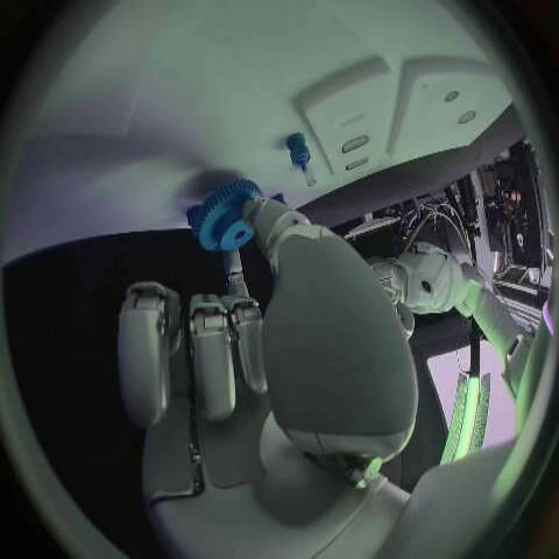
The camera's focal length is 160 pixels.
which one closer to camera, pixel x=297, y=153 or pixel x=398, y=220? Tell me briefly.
pixel x=297, y=153
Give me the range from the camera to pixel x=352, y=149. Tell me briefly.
107 mm from the camera.
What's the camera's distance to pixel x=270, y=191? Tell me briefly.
Roughly 165 mm from the viewpoint.
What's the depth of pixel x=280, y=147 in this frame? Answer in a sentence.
Its depth is about 100 mm.
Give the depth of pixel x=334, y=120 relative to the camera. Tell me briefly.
Approximately 74 mm.
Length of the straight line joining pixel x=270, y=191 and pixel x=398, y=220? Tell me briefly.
About 1664 mm, straight-line.
